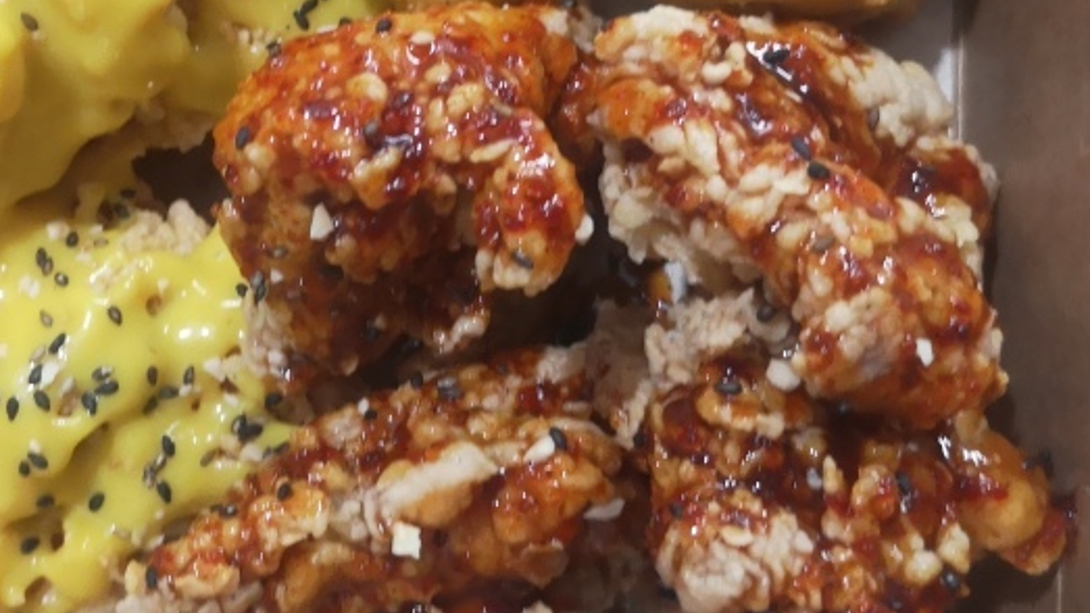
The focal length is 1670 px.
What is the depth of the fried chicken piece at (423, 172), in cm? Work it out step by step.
Edges: (353, 21), (353, 377)
Physical size ≈ 4.8 cm
Apparent size = 377 - 21 = 356 px
Depth = focal length * physical size / apparent size = 1670 * 4.8 / 356 = 22.5 cm
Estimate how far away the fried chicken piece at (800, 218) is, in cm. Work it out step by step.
Edges: (587, 51), (1006, 380)
Physical size ≈ 6.5 cm
Apparent size = sqrt((1006 - 587)^2 + (380 - 51)^2) = 533 px
Depth = focal length * physical size / apparent size = 1670 * 6.5 / 533 = 20.4 cm
